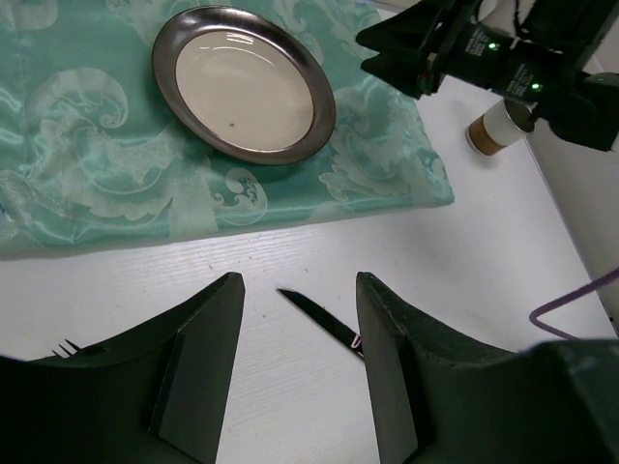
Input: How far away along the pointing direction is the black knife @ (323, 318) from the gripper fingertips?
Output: Roughly 4.3 inches.
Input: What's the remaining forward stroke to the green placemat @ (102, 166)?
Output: Roughly 7.6 inches.
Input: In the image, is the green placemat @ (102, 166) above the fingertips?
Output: Yes.
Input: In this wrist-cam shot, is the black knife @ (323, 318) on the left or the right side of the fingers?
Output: Right.
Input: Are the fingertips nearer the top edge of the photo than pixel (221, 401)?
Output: Yes.
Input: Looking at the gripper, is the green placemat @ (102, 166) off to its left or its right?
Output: Left.
